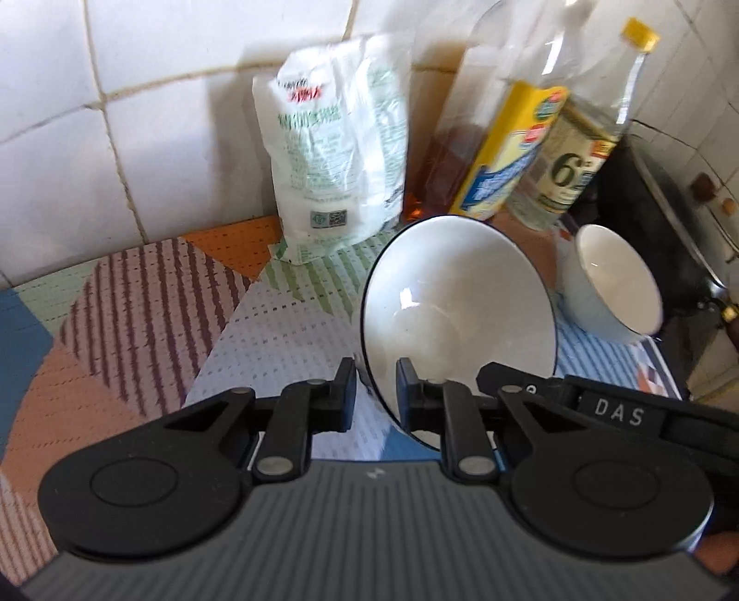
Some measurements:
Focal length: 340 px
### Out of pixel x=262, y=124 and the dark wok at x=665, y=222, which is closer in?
Pixel x=262, y=124

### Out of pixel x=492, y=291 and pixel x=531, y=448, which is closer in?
Pixel x=531, y=448

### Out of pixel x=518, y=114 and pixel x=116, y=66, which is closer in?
Pixel x=116, y=66

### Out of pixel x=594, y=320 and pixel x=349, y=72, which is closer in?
Pixel x=349, y=72

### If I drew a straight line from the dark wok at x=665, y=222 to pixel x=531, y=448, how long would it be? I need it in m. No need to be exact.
Roughly 0.38 metres

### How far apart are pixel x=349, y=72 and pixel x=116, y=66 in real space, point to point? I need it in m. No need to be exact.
Roughly 0.14 metres

